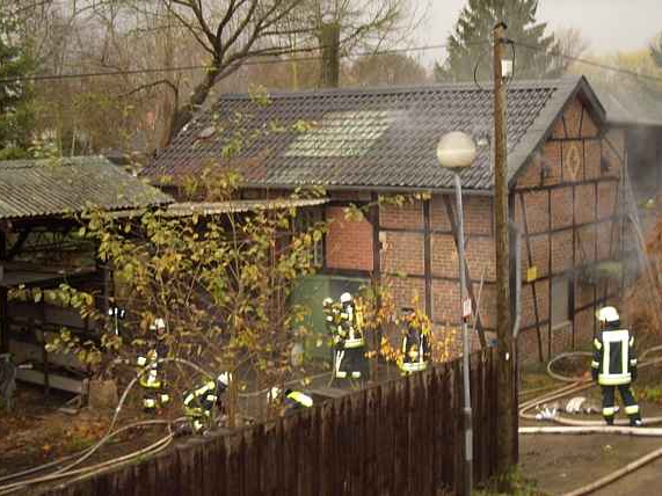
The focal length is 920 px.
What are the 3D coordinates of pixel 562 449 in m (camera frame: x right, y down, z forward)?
(2.94, 2.55, 11.59)

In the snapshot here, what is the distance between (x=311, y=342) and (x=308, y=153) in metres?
10.3

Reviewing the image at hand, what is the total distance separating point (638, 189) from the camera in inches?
887

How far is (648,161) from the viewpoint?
23.0m

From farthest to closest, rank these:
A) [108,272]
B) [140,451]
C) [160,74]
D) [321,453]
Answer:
[160,74] > [108,272] > [140,451] > [321,453]

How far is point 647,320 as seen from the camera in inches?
633

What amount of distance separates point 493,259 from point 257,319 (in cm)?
752

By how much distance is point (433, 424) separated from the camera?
934 centimetres

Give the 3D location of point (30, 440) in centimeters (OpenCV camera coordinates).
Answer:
(-448, 288, 1374)

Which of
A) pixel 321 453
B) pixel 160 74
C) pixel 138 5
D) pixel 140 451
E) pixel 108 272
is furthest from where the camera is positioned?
pixel 160 74

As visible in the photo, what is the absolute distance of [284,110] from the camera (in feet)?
69.1

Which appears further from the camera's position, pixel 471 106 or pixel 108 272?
pixel 471 106

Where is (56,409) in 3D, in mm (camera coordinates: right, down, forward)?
(-4587, 2700, 15371)

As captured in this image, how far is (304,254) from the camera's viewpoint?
28.9 ft

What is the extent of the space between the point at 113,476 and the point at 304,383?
3.39 meters

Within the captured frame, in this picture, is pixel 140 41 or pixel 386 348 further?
pixel 140 41

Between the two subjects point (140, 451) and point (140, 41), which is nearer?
point (140, 451)

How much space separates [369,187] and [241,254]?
26.8 feet

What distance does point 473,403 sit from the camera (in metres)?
9.98

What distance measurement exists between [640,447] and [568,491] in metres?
2.05

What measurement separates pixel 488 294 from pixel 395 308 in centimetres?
169

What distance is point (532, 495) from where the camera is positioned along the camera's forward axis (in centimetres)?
977

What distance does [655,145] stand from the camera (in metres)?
23.2
